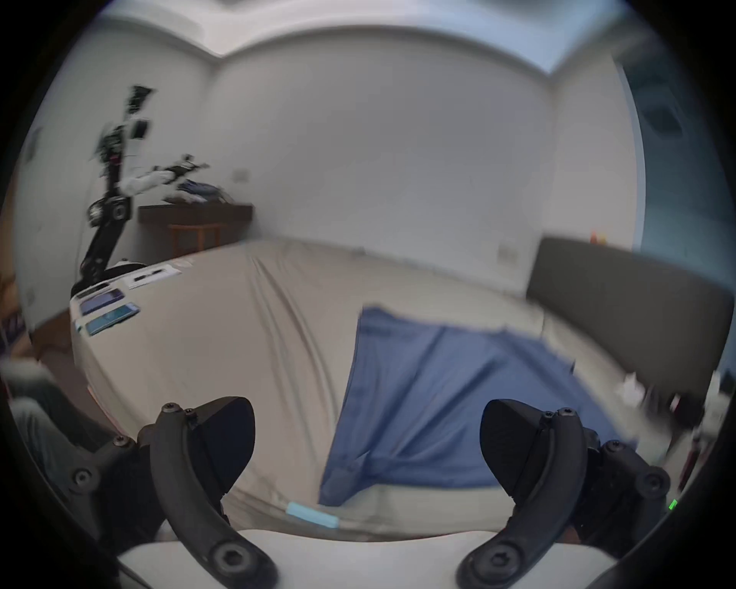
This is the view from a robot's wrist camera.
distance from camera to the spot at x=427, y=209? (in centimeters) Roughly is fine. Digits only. 138
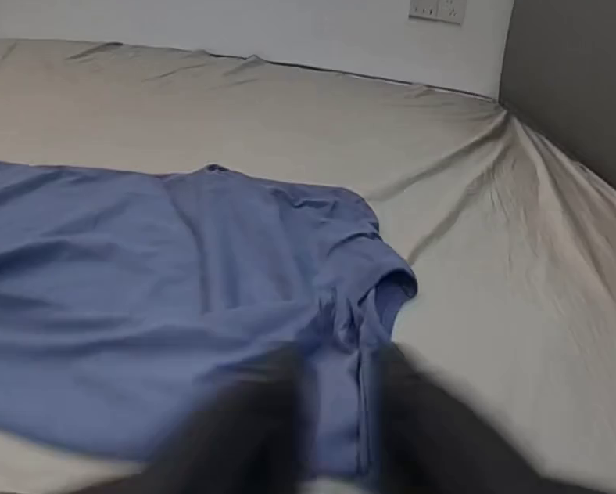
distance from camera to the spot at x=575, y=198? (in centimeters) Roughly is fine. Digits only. 64
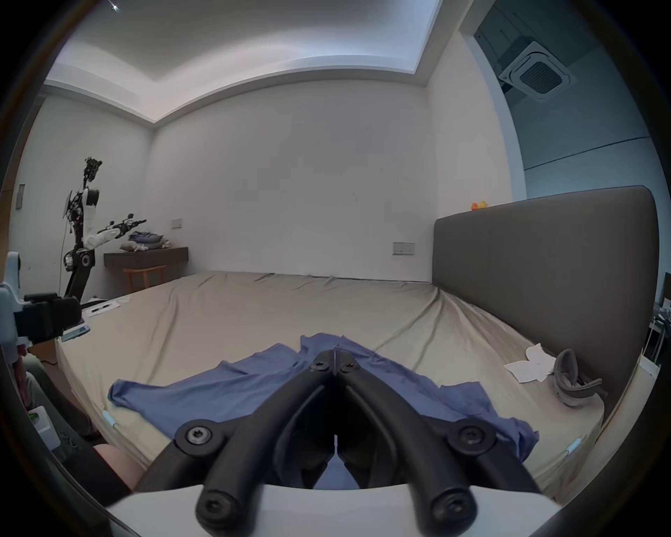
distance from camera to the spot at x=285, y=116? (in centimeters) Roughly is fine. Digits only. 139
